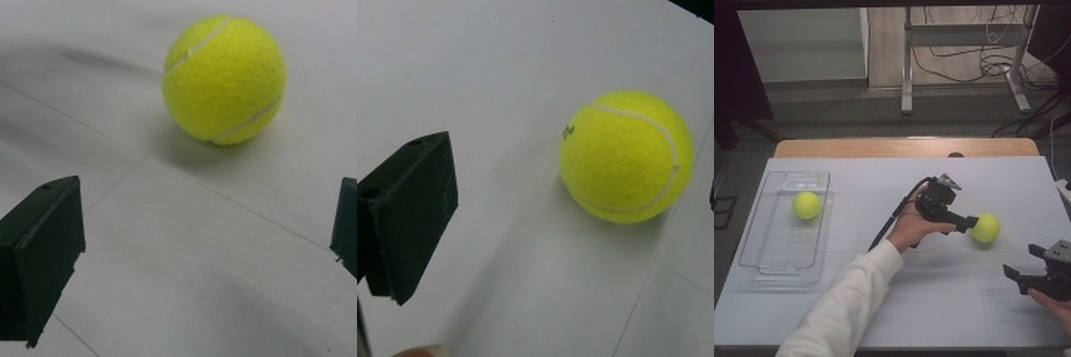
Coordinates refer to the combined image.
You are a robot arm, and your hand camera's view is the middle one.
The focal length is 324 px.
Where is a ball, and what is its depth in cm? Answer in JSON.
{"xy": [627, 155], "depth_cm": 13.6}
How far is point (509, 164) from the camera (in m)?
0.190
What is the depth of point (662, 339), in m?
0.160
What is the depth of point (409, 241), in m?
0.076
